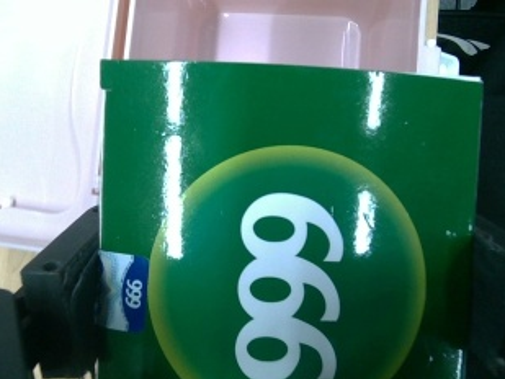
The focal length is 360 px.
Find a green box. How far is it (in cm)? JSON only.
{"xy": [290, 188], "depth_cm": 7.2}
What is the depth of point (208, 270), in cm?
7.2
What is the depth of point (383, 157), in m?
0.07
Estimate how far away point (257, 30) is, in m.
0.31
